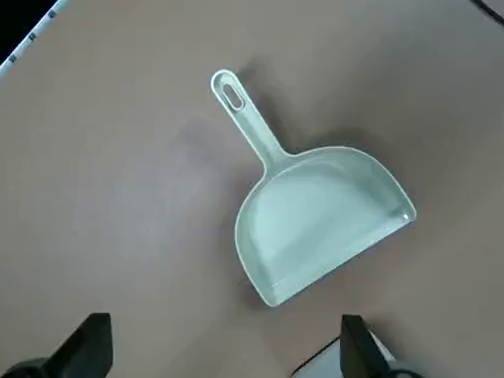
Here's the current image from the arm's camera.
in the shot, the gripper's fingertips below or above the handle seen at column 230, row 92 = below
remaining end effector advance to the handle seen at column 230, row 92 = 13.4 inches
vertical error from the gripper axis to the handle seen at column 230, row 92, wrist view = 5.2 inches up
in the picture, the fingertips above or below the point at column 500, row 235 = below
